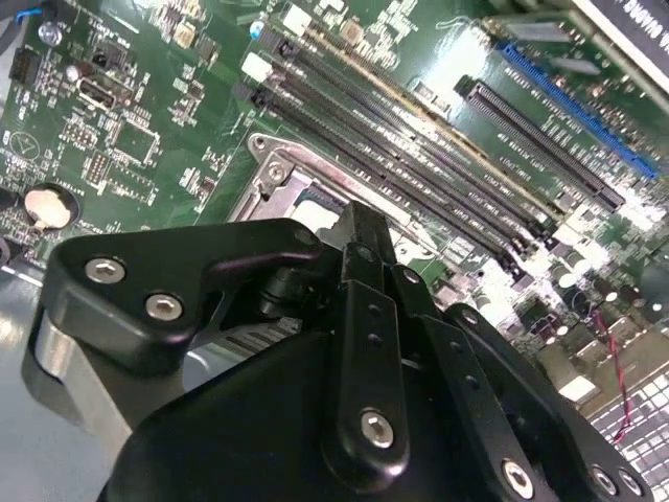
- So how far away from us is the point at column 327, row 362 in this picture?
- around 0.080 meters
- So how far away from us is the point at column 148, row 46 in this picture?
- around 0.162 meters
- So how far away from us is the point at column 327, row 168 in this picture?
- around 0.184 meters
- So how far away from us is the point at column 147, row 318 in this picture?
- around 0.067 meters
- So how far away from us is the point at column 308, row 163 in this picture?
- around 0.182 meters
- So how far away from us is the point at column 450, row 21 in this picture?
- around 0.157 meters
